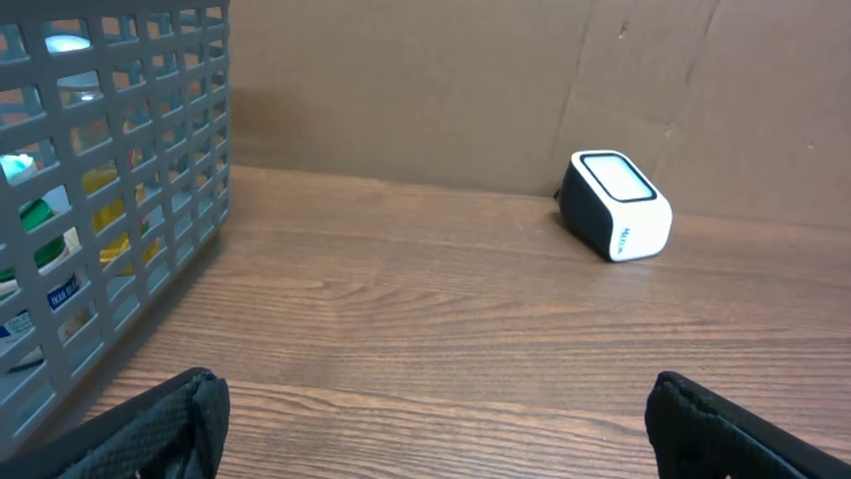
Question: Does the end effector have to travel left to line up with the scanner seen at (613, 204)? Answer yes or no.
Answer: no

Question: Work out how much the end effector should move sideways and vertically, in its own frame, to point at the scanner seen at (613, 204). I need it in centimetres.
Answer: right by 20.2 and down by 9.8

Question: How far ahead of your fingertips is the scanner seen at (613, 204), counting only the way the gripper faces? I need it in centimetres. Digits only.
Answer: 36.5

